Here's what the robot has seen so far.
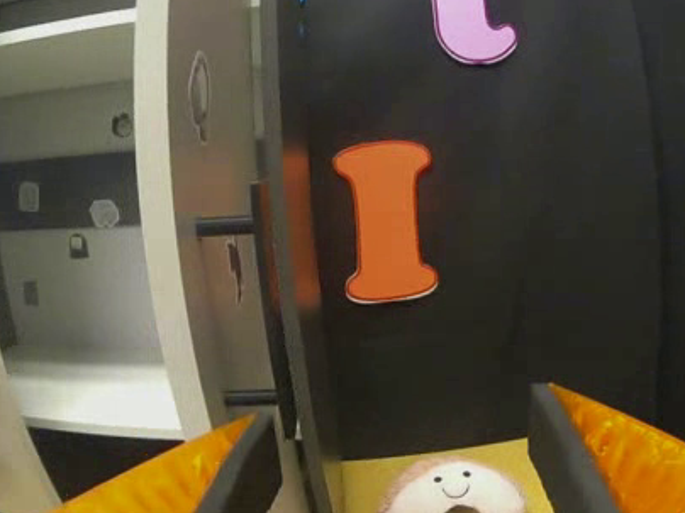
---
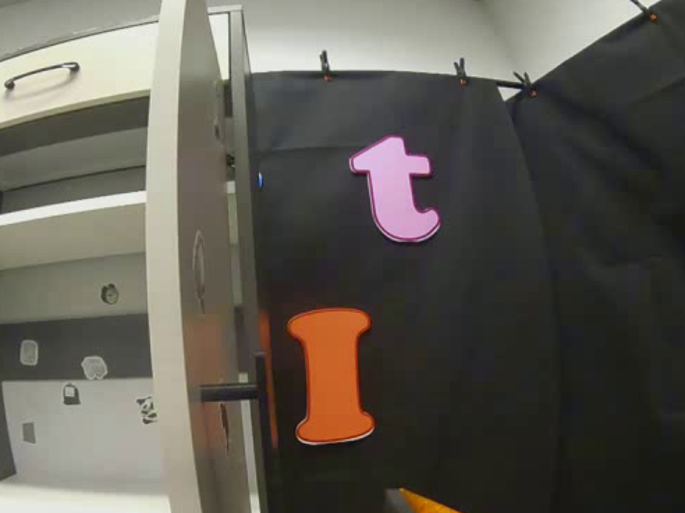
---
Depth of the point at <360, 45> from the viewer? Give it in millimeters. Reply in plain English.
Roughly 1627 mm from the viewpoint.
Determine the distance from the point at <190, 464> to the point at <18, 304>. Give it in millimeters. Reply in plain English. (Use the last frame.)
The distance is about 730 mm.
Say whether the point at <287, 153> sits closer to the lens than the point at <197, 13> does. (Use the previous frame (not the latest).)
No.
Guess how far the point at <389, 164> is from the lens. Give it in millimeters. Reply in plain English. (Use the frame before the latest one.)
It's about 943 mm away.
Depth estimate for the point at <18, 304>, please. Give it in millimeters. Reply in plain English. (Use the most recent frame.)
About 671 mm from the camera.
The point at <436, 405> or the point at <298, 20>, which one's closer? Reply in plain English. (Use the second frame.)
It's the point at <436, 405>.
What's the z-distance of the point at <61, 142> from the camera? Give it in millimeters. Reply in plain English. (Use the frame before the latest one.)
It's about 753 mm away.
